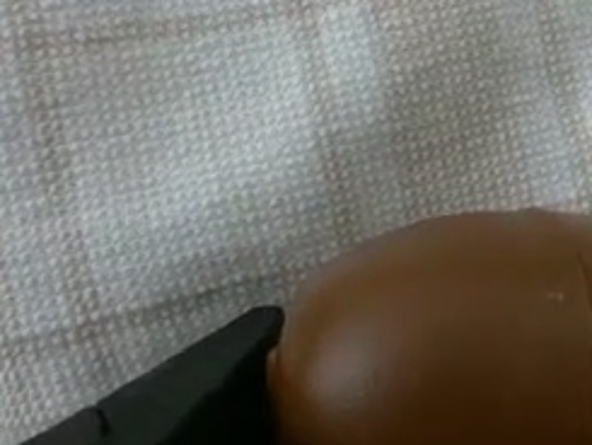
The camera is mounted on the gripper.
1. From the camera's point of view, is the point at <22, 243> or the point at <540, 429> farther away?
It's the point at <22, 243>.
2. Along the viewing direction, how far away is the point at <51, 163>?
0.113m or so.
3. Of the two, the point at <358, 114> and the point at <431, 383>, which one is farther back?
The more distant is the point at <358, 114>.
4. From where this photo was taken, how far away is the point at <15, 199>?
The camera is 0.113m from the point at <15, 199>.
5. How far does the camera sit from the point at <163, 264>?
Maybe 0.112m.
6. The point at <358, 114> is how far from the point at <15, 199>?
I'd say 0.047m.
